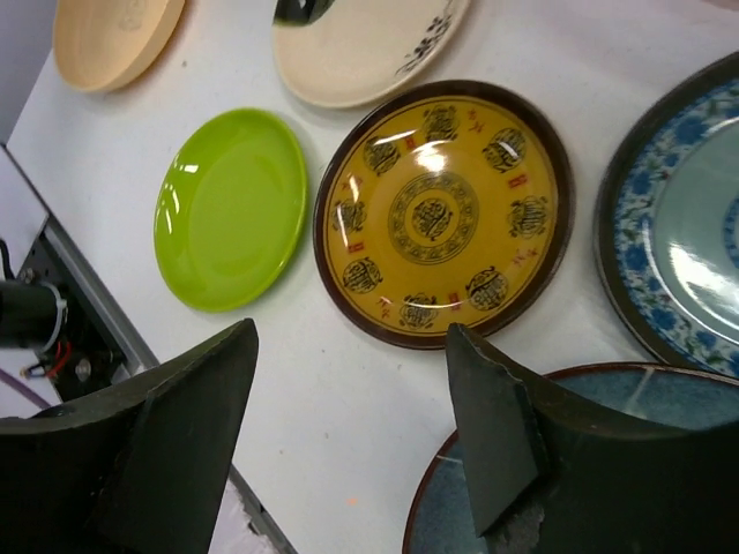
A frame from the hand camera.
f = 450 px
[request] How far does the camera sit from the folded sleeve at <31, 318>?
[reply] Not in frame.
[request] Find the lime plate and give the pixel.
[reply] <232, 208>
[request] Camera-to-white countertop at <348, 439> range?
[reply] 0.273 m.
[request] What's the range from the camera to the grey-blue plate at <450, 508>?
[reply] 0.218 m.
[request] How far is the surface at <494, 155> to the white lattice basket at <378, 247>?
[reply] No white lattice basket visible.
